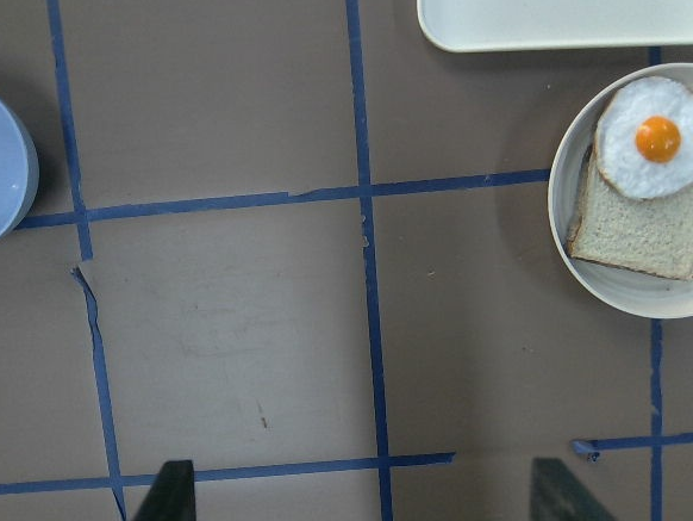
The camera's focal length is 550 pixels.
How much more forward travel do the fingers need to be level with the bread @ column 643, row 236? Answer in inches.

roughly 11.4in

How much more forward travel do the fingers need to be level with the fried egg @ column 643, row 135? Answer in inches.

roughly 11.0in

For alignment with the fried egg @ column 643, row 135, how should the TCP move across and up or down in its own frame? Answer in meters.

right 0.236m, up 0.134m

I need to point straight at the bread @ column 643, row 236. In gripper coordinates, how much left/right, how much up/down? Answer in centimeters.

right 24.8cm, up 5.6cm

